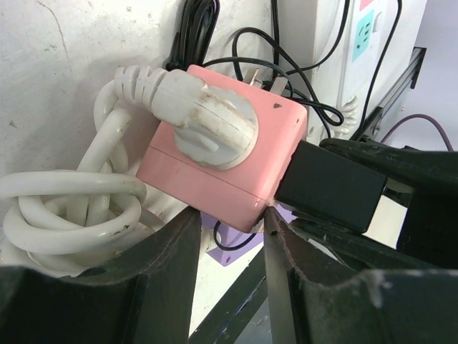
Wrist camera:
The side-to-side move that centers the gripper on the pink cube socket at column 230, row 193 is 0.1 cm to the right.
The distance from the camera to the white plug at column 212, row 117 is 10.8 cm.
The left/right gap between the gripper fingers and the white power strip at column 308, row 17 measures 4.6 cm to the right.
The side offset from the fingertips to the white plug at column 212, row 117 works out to 0.5 cm to the left.
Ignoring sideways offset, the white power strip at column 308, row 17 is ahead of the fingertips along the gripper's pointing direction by 11.9 cm.
